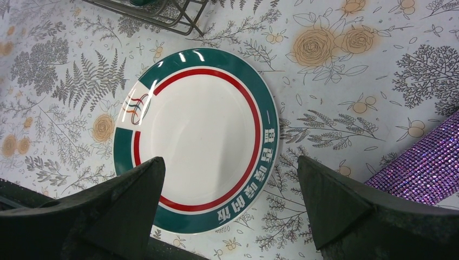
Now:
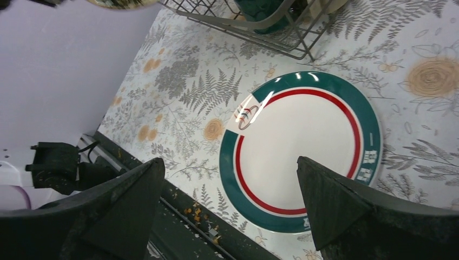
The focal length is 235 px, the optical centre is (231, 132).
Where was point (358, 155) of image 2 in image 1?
[259, 135]
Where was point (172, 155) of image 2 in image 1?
[57, 167]
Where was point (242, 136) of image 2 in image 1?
[138, 132]
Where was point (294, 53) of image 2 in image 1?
[179, 27]
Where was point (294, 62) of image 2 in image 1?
[182, 37]
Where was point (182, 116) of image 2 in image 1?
[60, 117]
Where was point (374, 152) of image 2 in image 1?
[273, 130]
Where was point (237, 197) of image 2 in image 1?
hidden
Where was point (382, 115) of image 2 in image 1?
[275, 89]
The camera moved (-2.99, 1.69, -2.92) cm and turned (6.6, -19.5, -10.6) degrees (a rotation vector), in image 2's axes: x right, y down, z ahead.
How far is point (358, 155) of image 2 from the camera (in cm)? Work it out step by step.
Same point in image 1: (259, 135)
Lens distortion: small
Without the rotation = (259, 135) rotated by (-6.6, 19.5, 10.6) degrees = (344, 178)
Parallax in y = 178 - 155 = 23 px
Pixels from centre = 178 - 132 = 46 px
Depth = (focal length * move down - pixels from centre * move ahead) / parallax = (235 * 1.69 - 46 * (-2.92)) / 23 = (397.15 - (-134.32)) / 23 = 531.47 / 23 = 23.1 cm
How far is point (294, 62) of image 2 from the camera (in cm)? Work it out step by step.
Same point in image 1: (182, 37)
Lens distortion: small
Without the rotation = (182, 37) rotated by (-6.6, 19.5, 10.6) degrees = (278, 68)
Parallax in x = 278 - 294 = -16 px
Pixels from centre = 278 - 231 = 47 px
Depth = (focal length * move right - pixels from centre * move ahead) / parallax = (235 * (-2.99) - 47 * (-2.92)) / (-16) = (-702.65 - (-137.24)) / (-16) = -565.41 / (-16) = 35.3 cm
